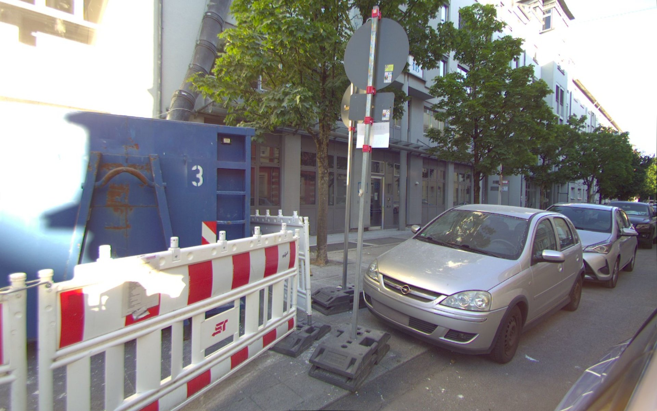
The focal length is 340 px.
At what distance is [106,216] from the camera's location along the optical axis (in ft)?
10.1

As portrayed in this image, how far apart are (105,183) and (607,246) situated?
25.8ft

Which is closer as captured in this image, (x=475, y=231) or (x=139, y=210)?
(x=139, y=210)

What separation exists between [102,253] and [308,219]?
1.93 meters

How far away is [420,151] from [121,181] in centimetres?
1343

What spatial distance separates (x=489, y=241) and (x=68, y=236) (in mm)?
4268

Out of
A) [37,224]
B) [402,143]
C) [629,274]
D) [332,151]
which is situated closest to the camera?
[37,224]

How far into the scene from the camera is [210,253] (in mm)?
7680

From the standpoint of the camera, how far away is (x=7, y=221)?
108 inches

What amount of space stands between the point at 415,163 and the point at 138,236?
14.8 m

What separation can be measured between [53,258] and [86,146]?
3.13 ft

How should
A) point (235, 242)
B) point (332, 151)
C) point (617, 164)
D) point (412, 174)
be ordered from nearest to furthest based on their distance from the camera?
point (235, 242) < point (332, 151) < point (412, 174) < point (617, 164)

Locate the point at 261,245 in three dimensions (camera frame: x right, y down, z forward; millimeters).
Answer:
(-1708, 1167, 9315)

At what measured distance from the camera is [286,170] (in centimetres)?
1133

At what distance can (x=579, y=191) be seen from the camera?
135 feet

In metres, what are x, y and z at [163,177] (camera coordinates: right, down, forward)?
(-1.58, -0.23, 3.33)

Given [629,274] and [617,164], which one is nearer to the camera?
[629,274]

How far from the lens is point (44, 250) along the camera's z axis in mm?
2867

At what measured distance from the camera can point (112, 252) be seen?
10.2ft

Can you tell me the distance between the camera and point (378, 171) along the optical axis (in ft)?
58.8

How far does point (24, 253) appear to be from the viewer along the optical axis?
2799 mm

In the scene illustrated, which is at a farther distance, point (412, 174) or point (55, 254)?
point (412, 174)

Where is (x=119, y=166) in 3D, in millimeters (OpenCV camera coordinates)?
(-1857, -309, 3090)
